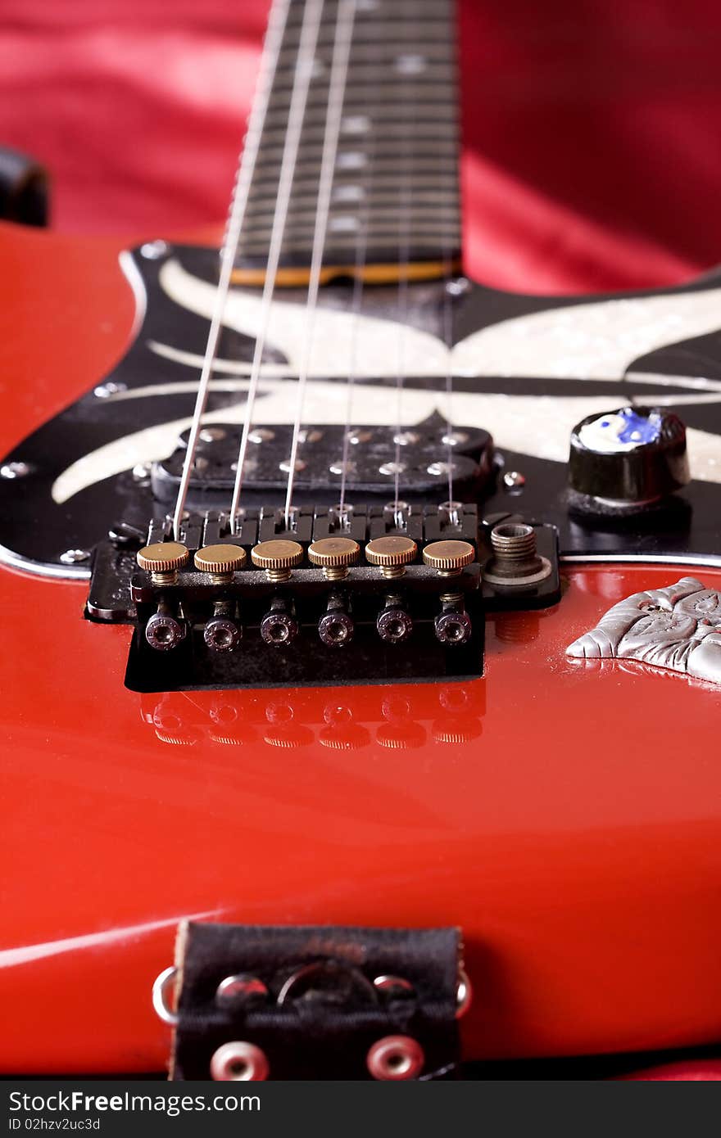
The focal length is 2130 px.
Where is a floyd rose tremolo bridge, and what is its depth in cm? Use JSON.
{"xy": [319, 595], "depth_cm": 40.7}
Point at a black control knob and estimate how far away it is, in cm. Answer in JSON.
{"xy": [627, 460], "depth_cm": 44.2}
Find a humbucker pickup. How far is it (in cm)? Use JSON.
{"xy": [328, 462], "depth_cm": 46.4}
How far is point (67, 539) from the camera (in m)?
0.455
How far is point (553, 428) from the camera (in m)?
0.496
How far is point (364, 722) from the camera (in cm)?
39.6
